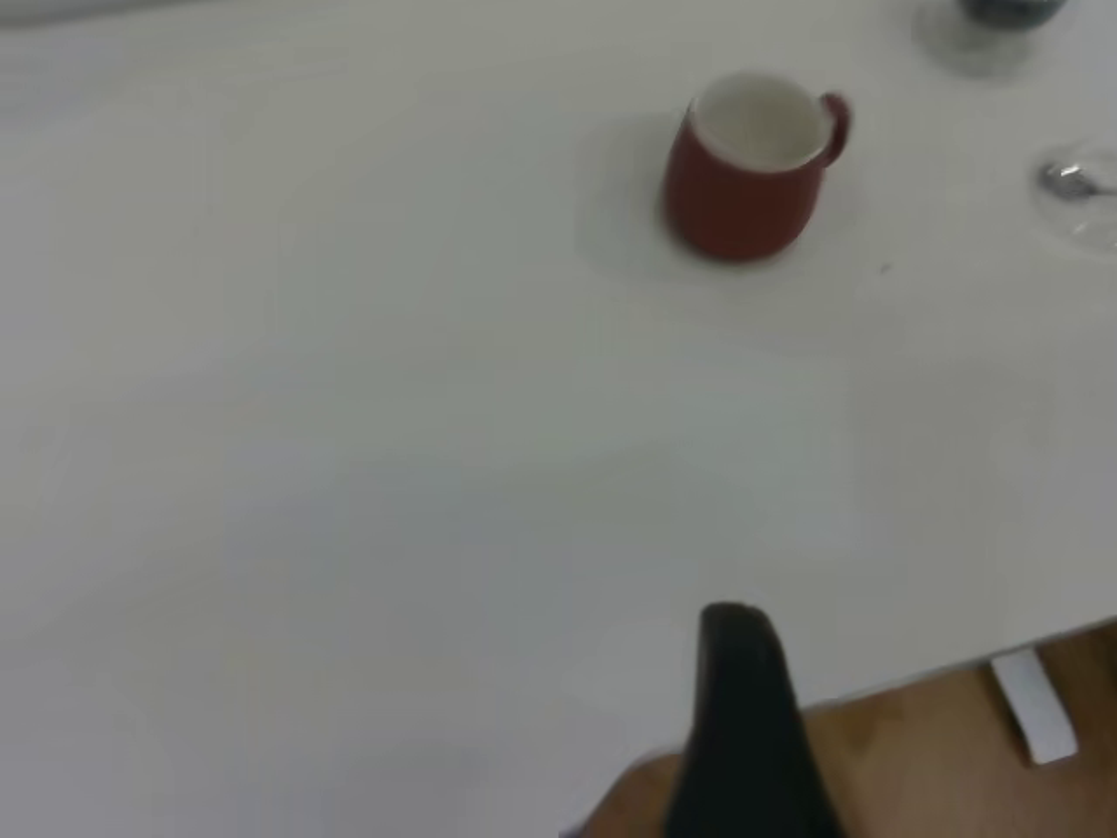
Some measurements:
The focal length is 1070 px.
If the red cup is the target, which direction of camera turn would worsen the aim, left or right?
left
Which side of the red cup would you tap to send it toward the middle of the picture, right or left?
right
